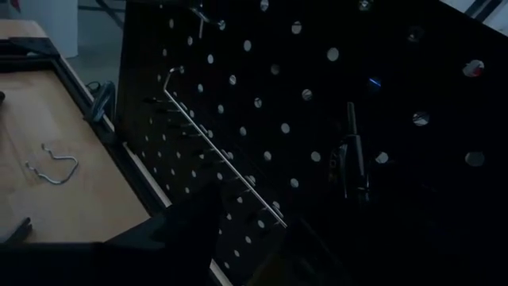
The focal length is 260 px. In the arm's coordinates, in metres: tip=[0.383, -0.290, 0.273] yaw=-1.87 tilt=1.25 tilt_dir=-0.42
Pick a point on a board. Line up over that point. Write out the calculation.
Board: pixel (262, 94)
Going straight down, the gripper lands: below the image
Gap right in the image ≈ 0.003 m
Gap up in the image ≈ 0.122 m
Image right, in the arm's axes = (cos(yaw), sin(yaw)) = (cos(-1.87), sin(-1.87)) = (-0.295, -0.956)
Image up, in the arm's axes = (-sin(yaw), cos(yaw)) = (0.956, -0.295)
Move = gap right × image right + gap up × image up = 0.003 × (-0.295, -0.956) + 0.122 × (0.956, -0.295) = (0.116, -0.039) m
Goal = tip + move = (0.383, -0.290) + (0.116, -0.039) = (0.499, -0.329) m
Distance to move = √(0.116² + (-0.039)²) = 0.122 m
Already lined up (within 0.02 m)? 0.122 ≥ 0.02, so no
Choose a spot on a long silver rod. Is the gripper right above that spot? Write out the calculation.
Long silver rod: pixel (226, 162)
Going straight down, the gripper lands: below the image
Gap right in the image ≈ -0.002 m
Gap up in the image ≈ 0.125 m
Image right, in the arm's axes = (cos(yaw), sin(yaw)) = (cos(-1.87), sin(-1.87)) = (-0.295, -0.956)
Image up, in the arm's axes = (-sin(yaw), cos(yaw)) = (0.956, -0.295)
Move = gap right × image right + gap up × image up = -0.002 × (-0.295, -0.956) + 0.125 × (0.956, -0.295) = (0.120, -0.035) m
Goal = tip + move = (0.383, -0.290) + (0.120, -0.035) = (0.503, -0.325) m
Distance to move = √(0.120² + (-0.035)²) = 0.125 m
Lined up (within 0.02 m)? 0.125 ≥ 0.02, so no
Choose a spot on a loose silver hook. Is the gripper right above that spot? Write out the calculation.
Loose silver hook: pixel (56, 182)
Going straight down, the gripper lands: below the image
Gap right in the image ≈ -0.206 m
Gap up in the image ≈ 0.162 m
Image right, in the arm's axes = (cos(yaw), sin(yaw)) = (cos(-1.87), sin(-1.87)) = (-0.295, -0.956)
Image up, in the arm's axes = (-sin(yaw), cos(yaw)) = (0.956, -0.295)
Move = gap right × image right + gap up × image up = -0.206 × (-0.295, -0.956) + 0.162 × (0.956, -0.295) = (0.216, 0.149) m
Goal = tip + move = (0.383, -0.290) + (0.216, 0.149) = (0.599, -0.141) m
Distance to move = √(0.216² + 0.149²) = 0.262 m
Lined up (within 0.02 m)? 0.262 ≥ 0.02, so no
